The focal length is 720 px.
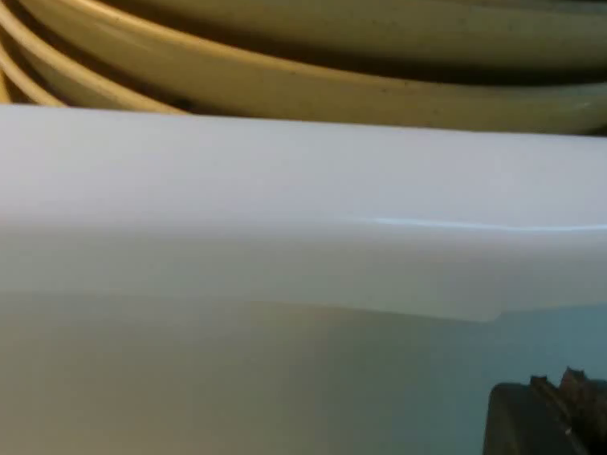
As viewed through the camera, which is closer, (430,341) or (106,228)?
(106,228)

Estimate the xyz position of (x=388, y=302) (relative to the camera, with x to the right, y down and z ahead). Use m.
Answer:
(0.015, 0.014, 0.132)

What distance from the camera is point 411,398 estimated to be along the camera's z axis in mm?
188

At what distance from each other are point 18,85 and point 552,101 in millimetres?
137

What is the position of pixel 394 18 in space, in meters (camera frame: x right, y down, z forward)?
(0.018, -0.041, 0.144)

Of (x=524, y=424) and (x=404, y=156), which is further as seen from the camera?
(x=404, y=156)

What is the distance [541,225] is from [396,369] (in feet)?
0.21

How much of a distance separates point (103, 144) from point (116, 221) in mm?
16

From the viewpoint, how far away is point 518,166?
137 millimetres

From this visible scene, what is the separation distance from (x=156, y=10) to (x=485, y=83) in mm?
74

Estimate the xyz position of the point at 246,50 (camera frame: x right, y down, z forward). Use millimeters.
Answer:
(-12, -37, 152)

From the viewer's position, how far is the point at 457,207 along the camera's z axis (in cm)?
12.5

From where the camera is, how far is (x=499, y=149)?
142 mm

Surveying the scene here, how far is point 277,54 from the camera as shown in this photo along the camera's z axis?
154 millimetres

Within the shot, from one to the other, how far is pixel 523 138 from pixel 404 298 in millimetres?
43

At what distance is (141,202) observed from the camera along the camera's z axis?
4.57 inches

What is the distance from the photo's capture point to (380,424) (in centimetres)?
19.8

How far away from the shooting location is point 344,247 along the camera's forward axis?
0.401 feet

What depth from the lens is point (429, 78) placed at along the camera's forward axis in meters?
0.16

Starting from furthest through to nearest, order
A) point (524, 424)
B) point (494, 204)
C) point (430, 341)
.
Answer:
point (430, 341), point (494, 204), point (524, 424)

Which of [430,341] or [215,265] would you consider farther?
[430,341]

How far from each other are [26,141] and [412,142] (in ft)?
0.23

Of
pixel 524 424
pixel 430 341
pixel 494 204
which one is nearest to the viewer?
pixel 524 424
